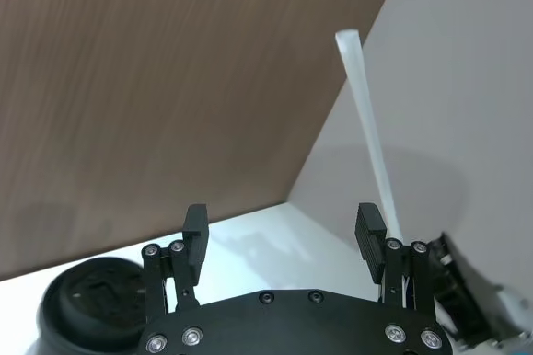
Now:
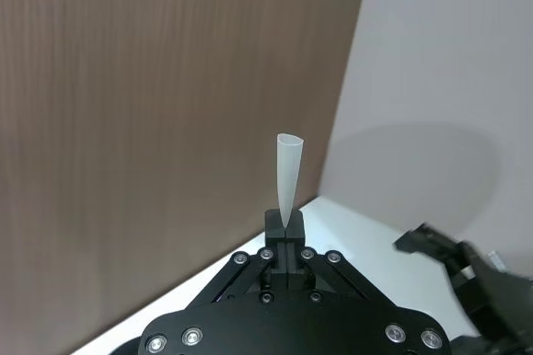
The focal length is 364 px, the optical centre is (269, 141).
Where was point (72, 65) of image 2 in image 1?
out of view
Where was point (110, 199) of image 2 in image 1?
[105, 126]
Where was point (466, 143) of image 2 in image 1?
[437, 177]
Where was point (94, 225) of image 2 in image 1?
[81, 148]
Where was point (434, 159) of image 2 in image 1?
[405, 186]
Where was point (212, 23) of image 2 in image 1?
out of view
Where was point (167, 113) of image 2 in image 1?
[181, 60]
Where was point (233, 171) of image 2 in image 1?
[220, 145]
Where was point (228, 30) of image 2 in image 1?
[256, 3]
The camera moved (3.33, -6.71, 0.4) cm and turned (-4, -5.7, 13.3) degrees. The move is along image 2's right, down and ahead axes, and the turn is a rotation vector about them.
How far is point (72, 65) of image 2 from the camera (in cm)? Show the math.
In image 1: out of view, so can't triangulate
Depth by eye ≈ 30.0 cm
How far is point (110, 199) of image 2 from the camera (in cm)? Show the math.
In image 1: (105, 126)
Lens distortion: small
Corrected for the turn = (105, 126) rotated by (4, 5.7, -13.3) degrees = (144, 134)
Shift in y = 134 − 199 = -65 px
Pixels from centre = 134 − 141 = -7 px
Depth = (focal length × move down − pixels from centre × move ahead) ÷ shift = (364 × (-6.71) − (-7) × 0.4) ÷ (-65) = (-2442.44 − (-2.8)) ÷ (-65) = -2439.64 ÷ (-65) = 37.5 cm
